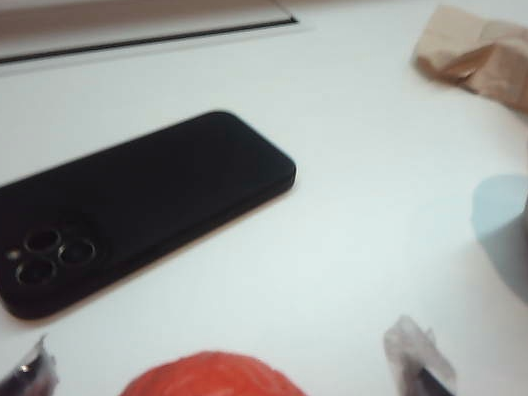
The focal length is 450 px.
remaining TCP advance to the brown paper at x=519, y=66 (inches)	12.0
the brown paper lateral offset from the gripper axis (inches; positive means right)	8.2
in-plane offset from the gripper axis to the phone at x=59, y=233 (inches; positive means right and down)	[-3.5, 1.6]
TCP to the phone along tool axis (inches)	4.3
